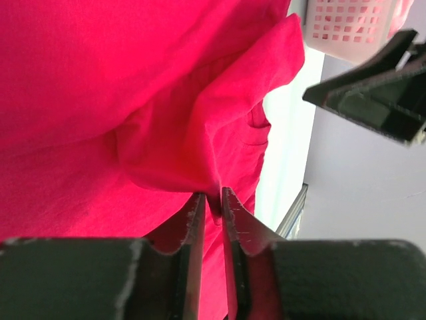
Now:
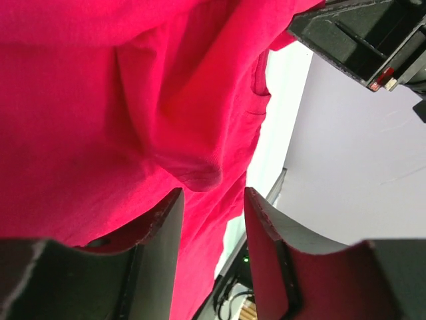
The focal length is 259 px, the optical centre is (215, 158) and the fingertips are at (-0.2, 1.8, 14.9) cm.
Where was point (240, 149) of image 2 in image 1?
[243, 178]
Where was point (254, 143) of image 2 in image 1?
[258, 170]
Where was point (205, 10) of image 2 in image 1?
[187, 79]
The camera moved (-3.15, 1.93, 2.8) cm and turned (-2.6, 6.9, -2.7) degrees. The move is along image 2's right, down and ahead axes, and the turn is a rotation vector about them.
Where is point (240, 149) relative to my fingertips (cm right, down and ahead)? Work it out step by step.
Match in image 1: (243, 178)
Lens distortion: small
With the camera's turn undone = (243, 178) rotated by (2.6, -6.9, 2.7) degrees = (211, 167)
Disparity in x = 211 - 240 = -29 px
Pixels from centre = 211 - 215 = -4 px
Depth = (focal length * move right - pixels from centre * move ahead) / disparity = (259 * (-3.15) - (-4) * 2.8) / (-29) = (-815.85 - (-11.2)) / (-29) = -804.65 / (-29) = 27.7 cm
Right of the camera = (x - centre x) * depth / focal length = (240 - 215) * 27.7 / 259 = 2.7 cm
Down from the camera = (y - centre y) * depth / focal length = (149 - 158) * 27.7 / 259 = -1.0 cm
Offset = (right, down, depth) - fingertips = (2.7, -1.0, 27.7) - (-0.2, 1.8, 14.9) = (2.9, -2.8, 12.8) cm
Would closing now pinch that exact spot? no
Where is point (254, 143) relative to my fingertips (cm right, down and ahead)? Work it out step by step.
Match in image 1: (258, 170)
Lens distortion: small
With the camera's turn undone = (258, 170) rotated by (2.6, -6.9, 2.7) degrees = (226, 159)
Disparity in x = 226 - 254 = -28 px
Pixels from centre = 226 - 215 = 11 px
Depth = (focal length * move right - pixels from centre * move ahead) / disparity = (259 * (-3.15) - 11 * 2.8) / (-28) = (-815.85 - 30.8) / (-28) = -846.65 / (-28) = 30.2 cm
Right of the camera = (x - centre x) * depth / focal length = (254 - 215) * 30.2 / 259 = 4.5 cm
Down from the camera = (y - centre y) * depth / focal length = (143 - 158) * 30.2 / 259 = -1.7 cm
Offset = (right, down, depth) - fingertips = (4.5, -1.7, 30.2) - (-0.2, 1.8, 14.9) = (4.7, -3.5, 15.3) cm
Would closing now pinch that exact spot? no
